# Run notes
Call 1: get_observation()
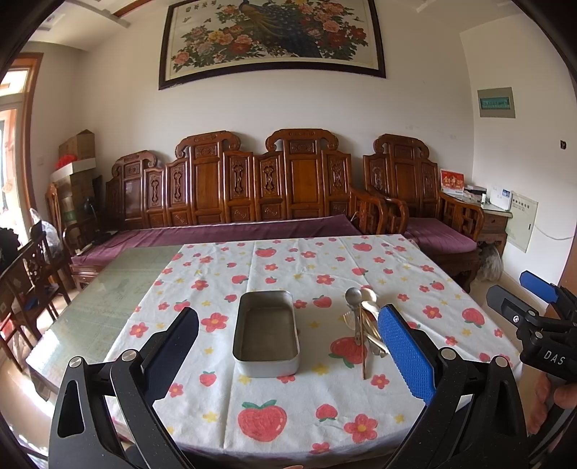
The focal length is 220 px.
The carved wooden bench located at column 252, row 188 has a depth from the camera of 1.5 meters.
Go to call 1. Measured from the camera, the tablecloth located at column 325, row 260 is 0.8 meters away.
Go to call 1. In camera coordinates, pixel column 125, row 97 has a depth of 1.2 meters.
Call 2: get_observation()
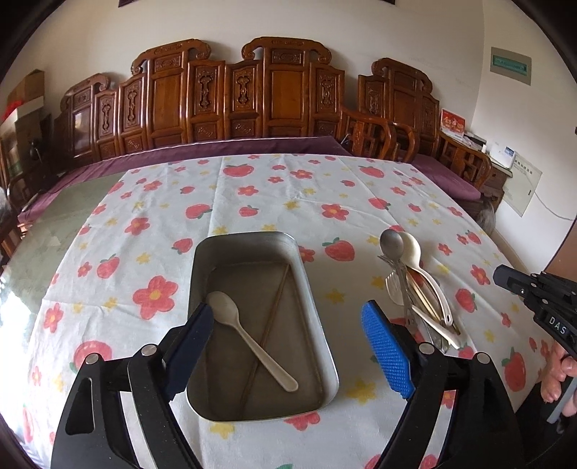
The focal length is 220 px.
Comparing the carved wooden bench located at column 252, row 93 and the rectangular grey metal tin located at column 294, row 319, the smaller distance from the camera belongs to the rectangular grey metal tin.
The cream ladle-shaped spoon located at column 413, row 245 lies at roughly 0.3 meters from the camera.
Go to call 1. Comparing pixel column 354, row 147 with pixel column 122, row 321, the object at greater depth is pixel column 354, row 147.
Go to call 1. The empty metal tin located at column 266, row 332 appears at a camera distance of 0.5 meters.
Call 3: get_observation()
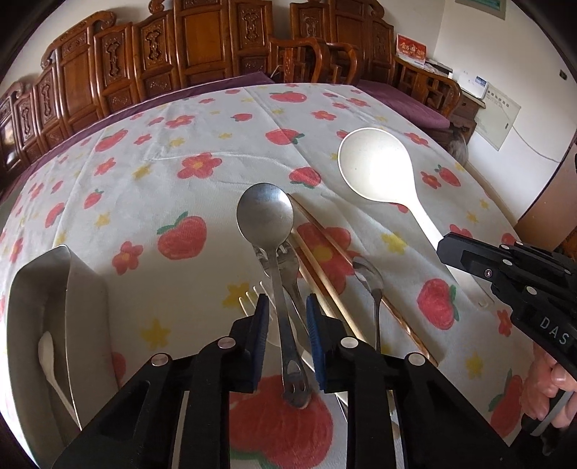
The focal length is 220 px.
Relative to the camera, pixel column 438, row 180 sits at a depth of 0.3 meters.
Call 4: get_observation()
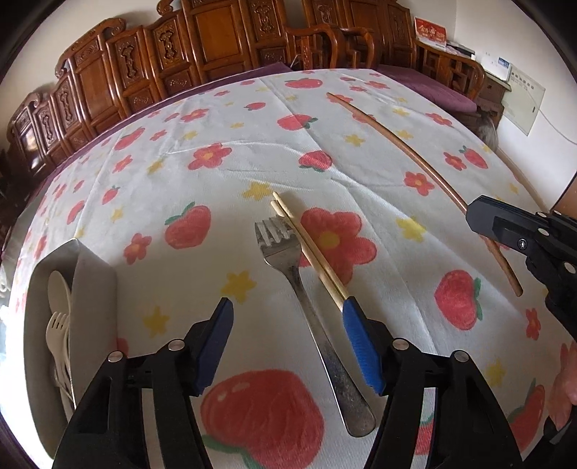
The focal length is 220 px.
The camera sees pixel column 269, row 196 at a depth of 0.2 meters.
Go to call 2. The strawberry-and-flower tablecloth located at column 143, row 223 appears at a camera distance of 0.4 meters.
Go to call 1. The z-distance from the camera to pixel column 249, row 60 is 1.2 meters.
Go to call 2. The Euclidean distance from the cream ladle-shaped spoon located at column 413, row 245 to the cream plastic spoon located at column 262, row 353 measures 0.3 meters.
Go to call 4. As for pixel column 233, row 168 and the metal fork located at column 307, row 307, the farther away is pixel column 233, row 168.
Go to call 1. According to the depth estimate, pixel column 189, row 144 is 1.4 meters from the camera.
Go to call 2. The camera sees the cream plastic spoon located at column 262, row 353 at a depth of 0.2 meters.
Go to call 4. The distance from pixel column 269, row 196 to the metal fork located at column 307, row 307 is 0.1 meters.
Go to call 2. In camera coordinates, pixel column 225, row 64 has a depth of 0.9 meters.
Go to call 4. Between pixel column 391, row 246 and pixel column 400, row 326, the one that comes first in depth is pixel column 400, row 326.
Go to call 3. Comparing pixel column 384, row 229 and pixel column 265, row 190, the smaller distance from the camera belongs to pixel column 265, row 190.
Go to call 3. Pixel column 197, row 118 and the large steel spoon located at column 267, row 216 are 0.3 meters apart.
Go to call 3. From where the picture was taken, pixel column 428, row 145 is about 0.3 meters away.
